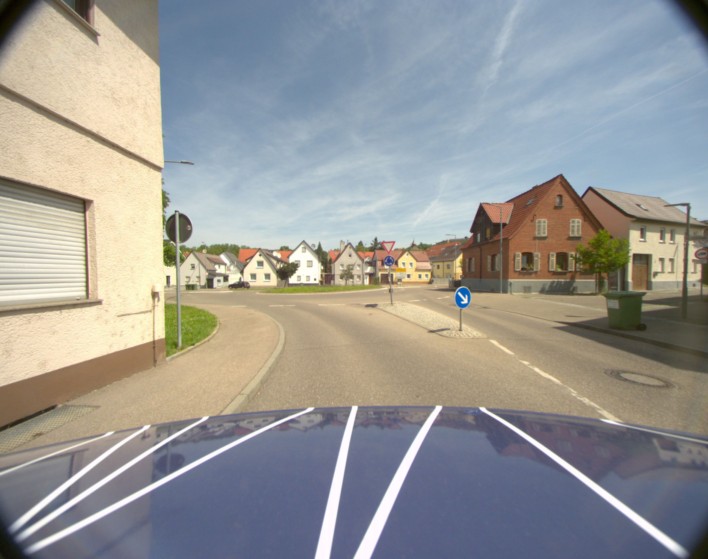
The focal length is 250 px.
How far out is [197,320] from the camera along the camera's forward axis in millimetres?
8781

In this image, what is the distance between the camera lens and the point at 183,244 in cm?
473

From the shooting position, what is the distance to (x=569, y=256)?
20.5 metres

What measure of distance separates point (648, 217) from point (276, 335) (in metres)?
32.5

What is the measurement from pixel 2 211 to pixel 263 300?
17.1 meters

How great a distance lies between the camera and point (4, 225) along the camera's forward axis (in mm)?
2491

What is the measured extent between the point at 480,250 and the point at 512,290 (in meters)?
6.36

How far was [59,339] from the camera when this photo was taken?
282 cm

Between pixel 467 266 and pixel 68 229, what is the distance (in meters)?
30.4

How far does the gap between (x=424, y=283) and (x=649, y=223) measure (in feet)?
118

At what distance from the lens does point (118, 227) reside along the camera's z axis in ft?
11.4

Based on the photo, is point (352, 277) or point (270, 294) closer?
point (270, 294)

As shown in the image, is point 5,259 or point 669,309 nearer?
point 5,259

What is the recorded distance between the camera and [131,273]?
3670mm

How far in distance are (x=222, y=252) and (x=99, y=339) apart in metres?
61.7

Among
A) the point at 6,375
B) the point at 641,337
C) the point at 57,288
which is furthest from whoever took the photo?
the point at 641,337

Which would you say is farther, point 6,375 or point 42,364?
point 42,364

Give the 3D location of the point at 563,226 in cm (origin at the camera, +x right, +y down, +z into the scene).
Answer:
(1715, -455, 2048)

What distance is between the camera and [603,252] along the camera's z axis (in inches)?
708

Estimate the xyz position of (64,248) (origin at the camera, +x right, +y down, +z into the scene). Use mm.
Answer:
(-3444, -400, 2948)

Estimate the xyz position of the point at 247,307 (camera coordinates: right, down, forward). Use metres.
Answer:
(-6.70, 1.55, 15.43)

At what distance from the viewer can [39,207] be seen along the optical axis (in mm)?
2737

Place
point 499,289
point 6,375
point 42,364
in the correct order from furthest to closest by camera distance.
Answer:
1. point 499,289
2. point 42,364
3. point 6,375
